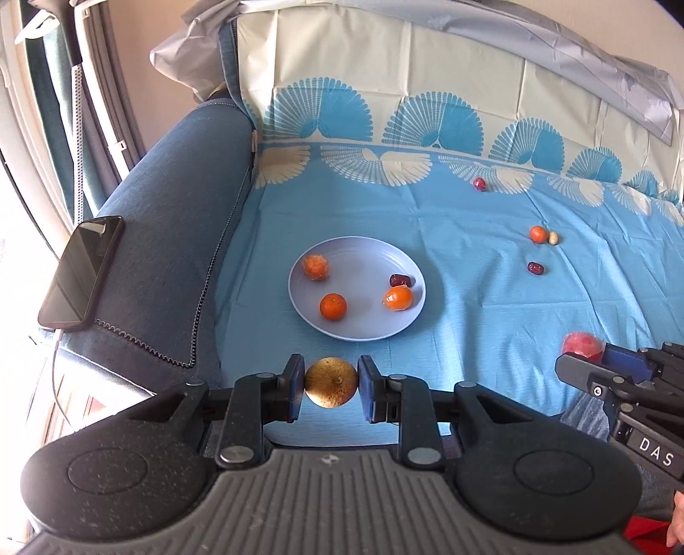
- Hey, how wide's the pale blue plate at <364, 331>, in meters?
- Probably around 0.200 meters.
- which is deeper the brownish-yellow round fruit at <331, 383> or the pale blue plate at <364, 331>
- The pale blue plate.
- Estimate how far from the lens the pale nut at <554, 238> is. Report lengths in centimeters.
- The pale nut at <554, 238> sits about 54.6 centimeters away.
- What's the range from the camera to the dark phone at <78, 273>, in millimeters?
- 268 millimeters from the camera.
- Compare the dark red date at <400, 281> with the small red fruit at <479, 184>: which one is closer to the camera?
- The dark red date is nearer the lens.
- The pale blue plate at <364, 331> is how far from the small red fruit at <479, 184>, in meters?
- I get 0.474 meters.
